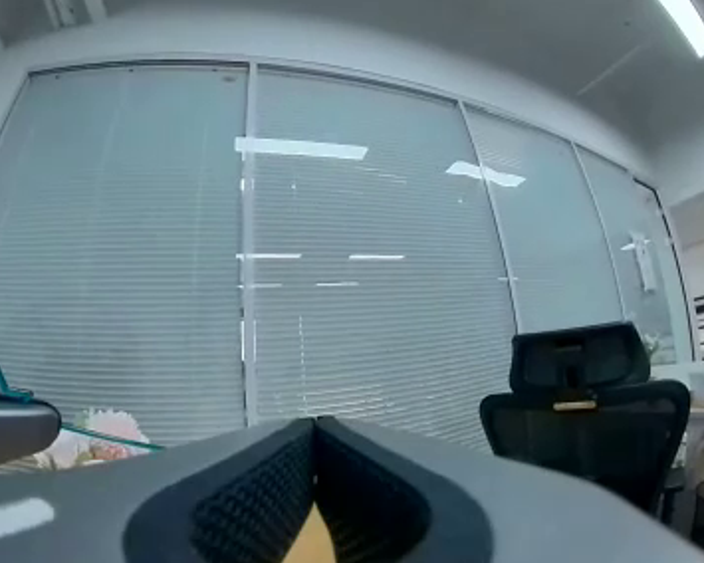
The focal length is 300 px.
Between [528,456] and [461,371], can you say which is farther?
[461,371]

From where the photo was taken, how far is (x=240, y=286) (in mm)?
900

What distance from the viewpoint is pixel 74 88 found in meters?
0.809

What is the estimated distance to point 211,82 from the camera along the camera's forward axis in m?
1.032

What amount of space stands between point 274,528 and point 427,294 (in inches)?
43.11

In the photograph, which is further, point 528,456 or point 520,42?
point 520,42

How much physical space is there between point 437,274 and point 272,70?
1149 mm

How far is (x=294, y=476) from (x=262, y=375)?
0.846 m

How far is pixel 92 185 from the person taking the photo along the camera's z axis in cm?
78.4

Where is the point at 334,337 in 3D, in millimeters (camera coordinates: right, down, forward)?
(-56, 184, 964)

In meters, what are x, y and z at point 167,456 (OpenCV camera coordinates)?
(-0.048, 0.048, 0.065)

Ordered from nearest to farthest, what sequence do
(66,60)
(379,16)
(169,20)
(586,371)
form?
(586,371)
(66,60)
(169,20)
(379,16)

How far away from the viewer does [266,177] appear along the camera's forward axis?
3.311ft

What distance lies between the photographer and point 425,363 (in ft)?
3.472

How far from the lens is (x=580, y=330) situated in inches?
22.81

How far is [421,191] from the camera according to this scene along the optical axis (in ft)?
4.050

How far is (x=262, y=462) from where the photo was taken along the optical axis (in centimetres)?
7.1

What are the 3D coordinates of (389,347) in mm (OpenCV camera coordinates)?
(131, 228, 1023)

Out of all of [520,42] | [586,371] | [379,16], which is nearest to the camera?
[586,371]

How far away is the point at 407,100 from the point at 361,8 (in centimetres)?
83.7

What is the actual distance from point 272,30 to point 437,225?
1285mm

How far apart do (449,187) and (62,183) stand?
61.39 inches

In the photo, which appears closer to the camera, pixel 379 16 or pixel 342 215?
pixel 342 215
